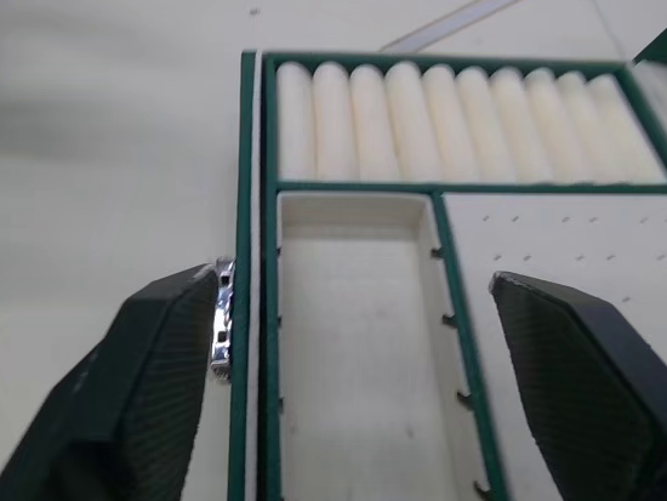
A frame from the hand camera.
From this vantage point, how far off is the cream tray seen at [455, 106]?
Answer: About 7.2 in from the camera.
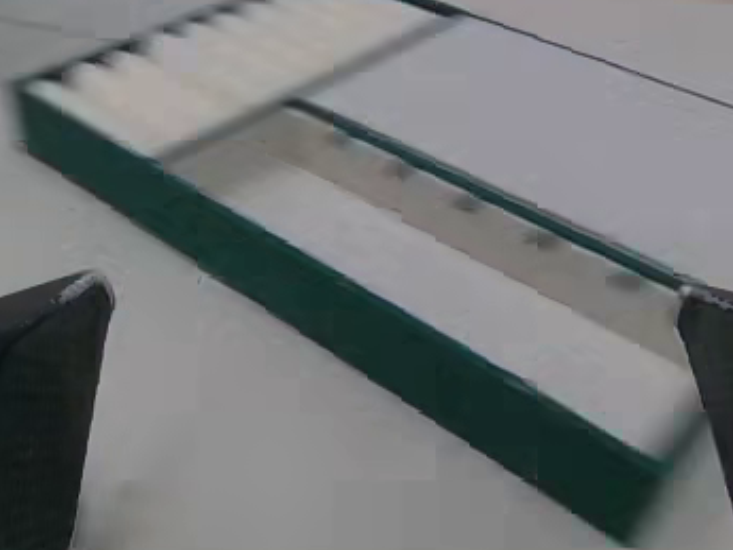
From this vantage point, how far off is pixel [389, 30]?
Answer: About 12.3 in from the camera.
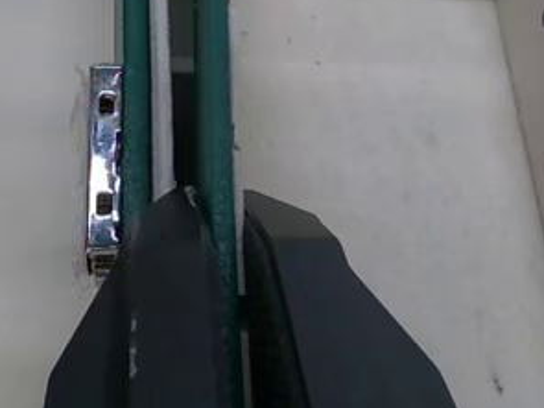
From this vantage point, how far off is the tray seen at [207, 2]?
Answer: About 4.0 in from the camera.
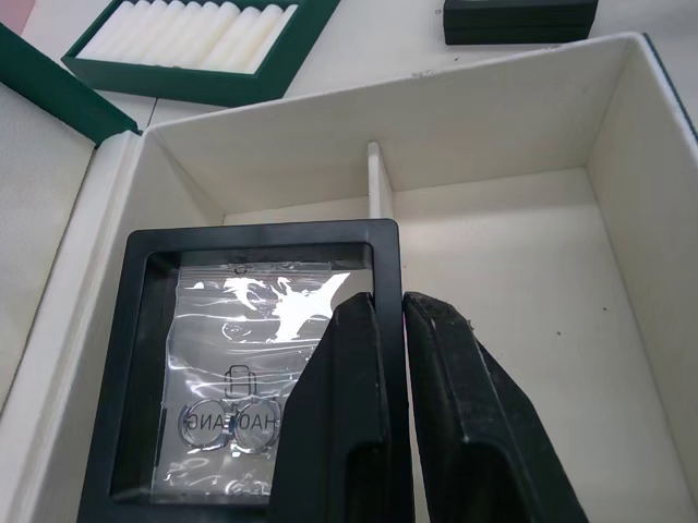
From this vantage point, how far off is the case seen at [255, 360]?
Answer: About 4.1 in from the camera.
